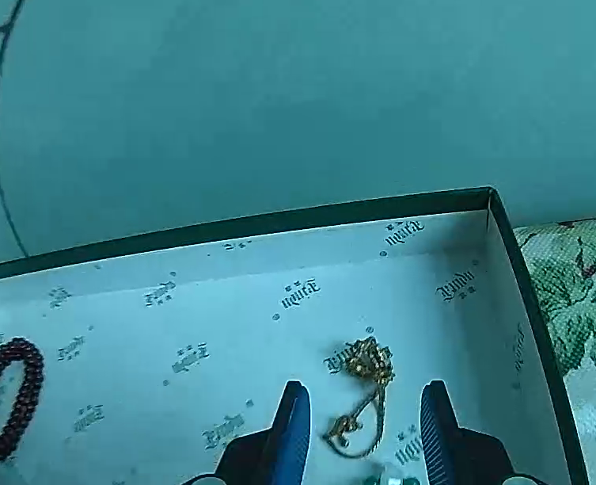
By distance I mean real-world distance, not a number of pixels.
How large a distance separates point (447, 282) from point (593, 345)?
0.234ft

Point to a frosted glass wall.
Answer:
(366, 43)

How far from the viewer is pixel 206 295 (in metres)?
0.241

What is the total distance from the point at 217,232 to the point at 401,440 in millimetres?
125

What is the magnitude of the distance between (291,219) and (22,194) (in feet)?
0.595

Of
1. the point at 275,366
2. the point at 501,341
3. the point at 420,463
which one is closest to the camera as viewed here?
the point at 420,463

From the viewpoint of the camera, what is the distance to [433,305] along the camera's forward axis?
20.5 cm

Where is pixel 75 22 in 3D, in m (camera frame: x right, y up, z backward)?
(-0.110, 0.105, -0.201)

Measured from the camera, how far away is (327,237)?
22.3cm

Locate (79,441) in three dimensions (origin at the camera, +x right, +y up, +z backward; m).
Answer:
(-0.105, -0.089, -0.199)

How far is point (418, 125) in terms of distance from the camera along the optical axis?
0.237 m

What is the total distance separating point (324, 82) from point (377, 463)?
168 millimetres

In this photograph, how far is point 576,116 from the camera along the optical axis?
0.224 metres

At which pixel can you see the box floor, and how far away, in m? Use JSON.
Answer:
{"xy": [208, 320], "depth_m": 0.230}

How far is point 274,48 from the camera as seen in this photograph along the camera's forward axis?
213 millimetres

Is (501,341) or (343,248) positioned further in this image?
(343,248)

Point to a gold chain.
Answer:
(369,362)

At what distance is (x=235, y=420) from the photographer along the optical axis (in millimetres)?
190

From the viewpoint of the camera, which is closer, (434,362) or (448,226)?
(434,362)

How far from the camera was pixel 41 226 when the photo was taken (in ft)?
0.958
